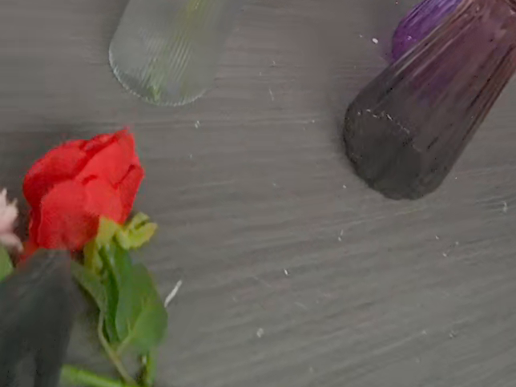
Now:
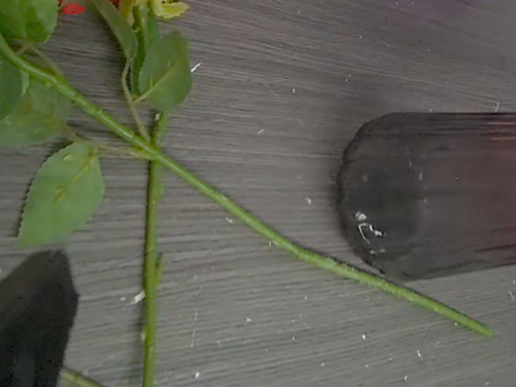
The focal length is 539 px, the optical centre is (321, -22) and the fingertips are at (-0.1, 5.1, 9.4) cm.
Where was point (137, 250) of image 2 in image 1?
out of view
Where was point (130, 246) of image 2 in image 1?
out of view
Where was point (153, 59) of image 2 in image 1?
[127, 300]
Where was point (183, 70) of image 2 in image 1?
[156, 303]
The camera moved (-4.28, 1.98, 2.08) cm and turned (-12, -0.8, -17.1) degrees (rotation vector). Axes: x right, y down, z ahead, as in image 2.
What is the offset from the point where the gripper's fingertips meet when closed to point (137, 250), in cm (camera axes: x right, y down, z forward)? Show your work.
In image 1: out of view, so can't triangulate
Depth by eye ≈ 27.8 cm
Right of the camera ≈ -9.5 cm
Down from the camera ≈ 13.2 cm
From the fingertips = (right, down, depth) − fingertips = (-9.5, 13.2, 27.8) − (-0.1, 5.1, 9.4) = (-9.4, 8.1, 18.4) cm
Between the fingers? no
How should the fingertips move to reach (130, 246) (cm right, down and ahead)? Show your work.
In image 1: out of view, so can't triangulate
Depth by eye ≈ 27.7 cm
Right of the camera ≈ -9.8 cm
Down from the camera ≈ 13.0 cm
From the fingertips = (right, down, depth) − fingertips = (-9.8, 13.0, 27.7) − (-0.1, 5.1, 9.4) = (-9.7, 7.9, 18.3) cm
Between the fingers? no
